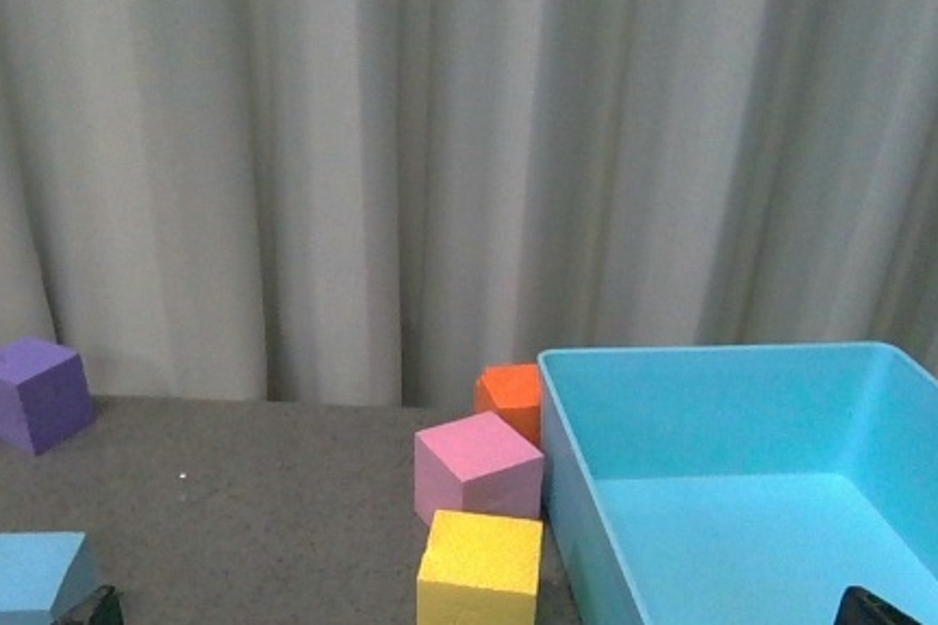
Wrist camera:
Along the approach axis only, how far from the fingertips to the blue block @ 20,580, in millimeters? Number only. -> 255
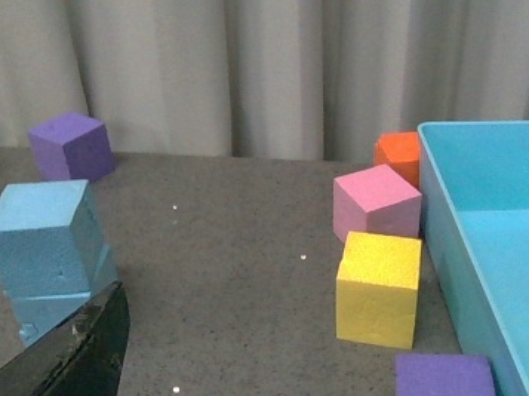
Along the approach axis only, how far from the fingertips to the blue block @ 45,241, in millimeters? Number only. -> 237
